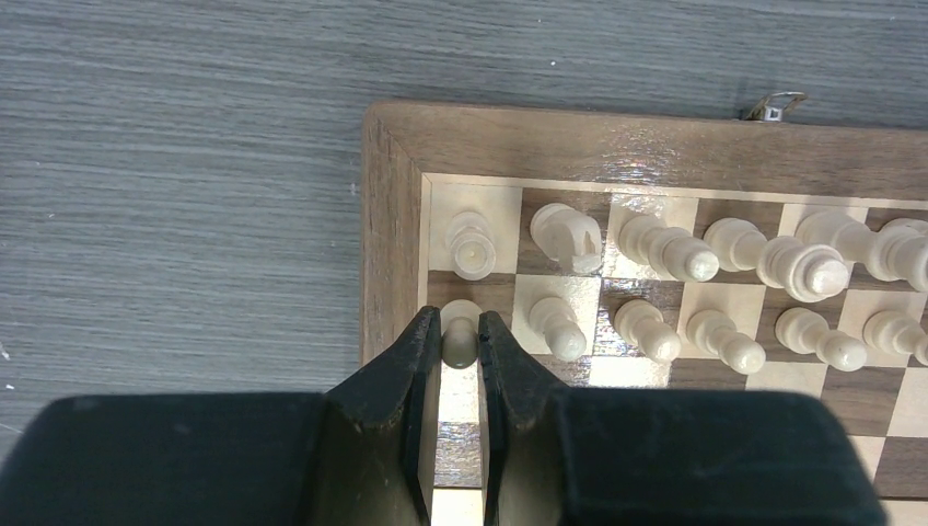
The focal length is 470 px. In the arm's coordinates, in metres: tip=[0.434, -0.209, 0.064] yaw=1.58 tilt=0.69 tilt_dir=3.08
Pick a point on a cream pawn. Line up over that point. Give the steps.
Cream pawn: at (460, 346)
Going straight down, the gripper lands at: (455, 322)
Error right in the image ≈ 0.001 m
Error up in the image ≈ -0.004 m
Image right, in the arm's axes = (cos(yaw), sin(yaw)) = (cos(1.58), sin(1.58)) = (-0.009, 1.000)
Image up, in the arm's axes = (-sin(yaw), cos(yaw)) = (-1.000, -0.009)
Move = error right × image right + error up × image up = 0.001 × (-0.009, 1.000) + (-0.004) × (-1.000, -0.009) = (0.004, 0.001) m
Goal = tip + move = (0.434, -0.209) + (0.004, 0.001) = (0.438, -0.208) m
Length of the move = √(0.004² + 0.001²) = 0.004 m
Lined up before the move (within 0.02 m)? 0.004 < 0.02, so yes
